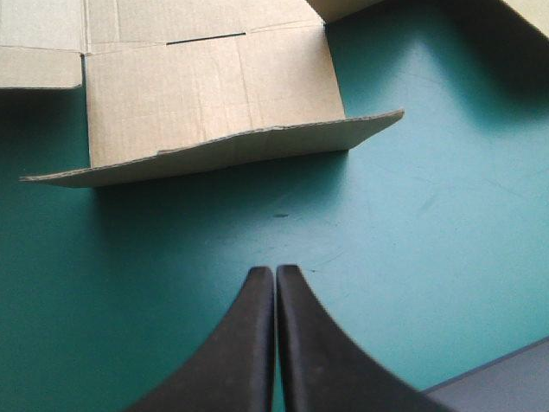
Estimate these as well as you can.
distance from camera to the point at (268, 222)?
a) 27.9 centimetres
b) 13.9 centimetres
a) 27.9 centimetres
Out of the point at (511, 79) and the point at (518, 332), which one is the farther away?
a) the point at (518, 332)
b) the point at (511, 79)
b) the point at (511, 79)
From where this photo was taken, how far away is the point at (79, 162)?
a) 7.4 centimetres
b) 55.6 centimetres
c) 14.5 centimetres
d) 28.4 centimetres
d) 28.4 centimetres
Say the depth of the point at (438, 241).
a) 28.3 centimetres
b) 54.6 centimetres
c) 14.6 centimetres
a) 28.3 centimetres
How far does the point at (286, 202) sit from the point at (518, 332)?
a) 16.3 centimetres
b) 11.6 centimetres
a) 16.3 centimetres
